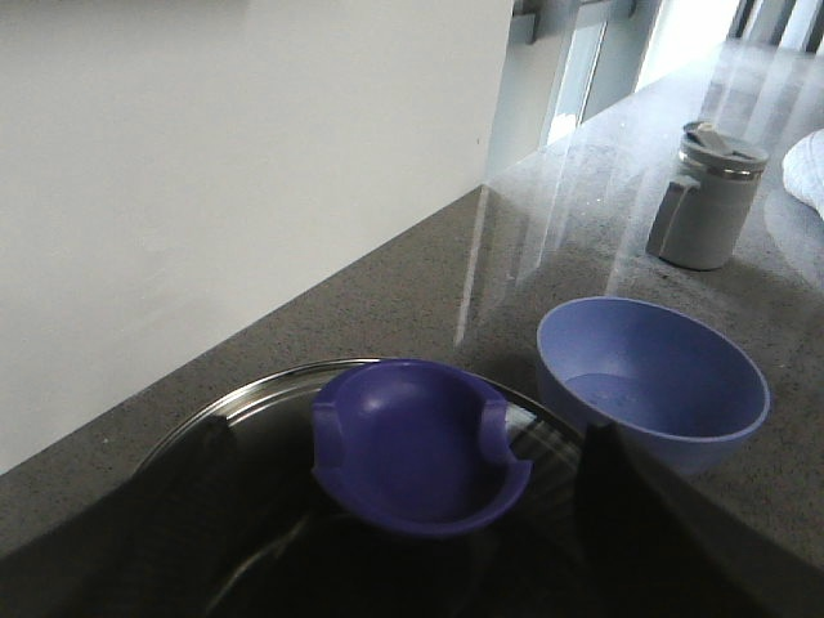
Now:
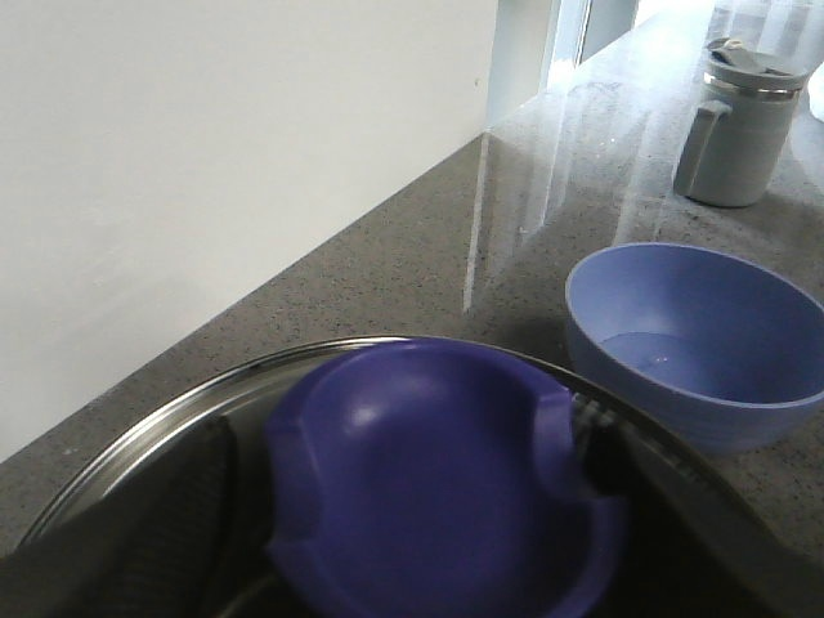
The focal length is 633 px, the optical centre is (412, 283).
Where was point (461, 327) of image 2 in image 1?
[448, 359]
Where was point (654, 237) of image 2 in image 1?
[626, 292]
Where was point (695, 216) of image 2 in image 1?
[665, 276]
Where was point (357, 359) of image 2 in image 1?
[368, 367]
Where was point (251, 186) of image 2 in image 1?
[276, 223]
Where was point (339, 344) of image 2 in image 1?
[349, 362]
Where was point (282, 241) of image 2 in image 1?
[296, 272]
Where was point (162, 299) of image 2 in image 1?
[193, 316]
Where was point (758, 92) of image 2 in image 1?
[724, 171]
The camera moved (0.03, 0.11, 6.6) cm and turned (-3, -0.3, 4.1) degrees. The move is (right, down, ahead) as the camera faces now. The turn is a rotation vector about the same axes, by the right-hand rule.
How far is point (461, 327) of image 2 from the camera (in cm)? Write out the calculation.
Same point in image 1: (448, 359)
Lens distortion: small
Without the rotation = (448, 359) rotated by (3, 0.3, -4.1) degrees = (455, 323)
Parallax in x = 455 − 461 = -6 px, too small to triangulate
Depth by eye ≈ 44.5 cm
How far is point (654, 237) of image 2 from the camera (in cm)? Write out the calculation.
Same point in image 1: (626, 292)
Lens distortion: small
Without the rotation = (626, 292) rotated by (3, 0.3, -4.1) degrees = (629, 243)
Parallax in x = 629 − 654 = -25 px
Pixels from centre = 629 − 412 = 217 px
Depth = (focal length × move right − pixels from centre × move ahead) / parallax = (633 × 0.03 − 217 × 6.6) / (-25) = (18.99 − 1432.2) / (-25) = -1413.21 / (-25) = 56.5 cm
